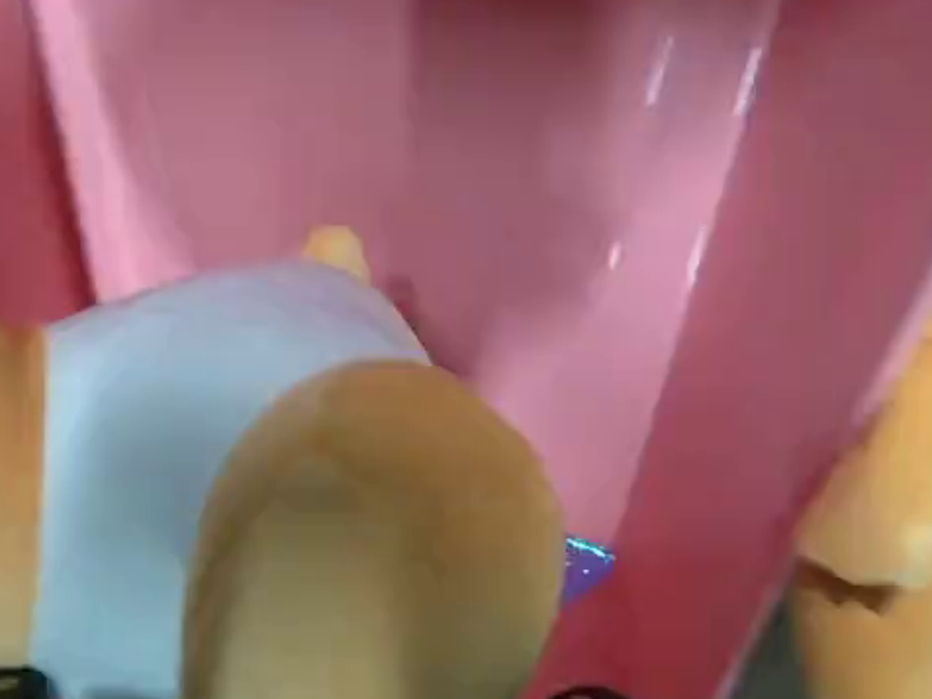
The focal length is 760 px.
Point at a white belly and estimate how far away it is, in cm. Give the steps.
Location: (161, 376)
Edge pixels: (33, 625), (297, 262)
Apparent size = sqrt((297 - 33)^2 + (625 - 262)^2) = 449 px
Real size: about 7.3 cm
Distance = focal length * real size / apparent size = 760 * 7.3 / 449 = 12.4 cm
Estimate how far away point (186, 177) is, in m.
0.25
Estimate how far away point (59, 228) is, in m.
0.24
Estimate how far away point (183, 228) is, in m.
0.26
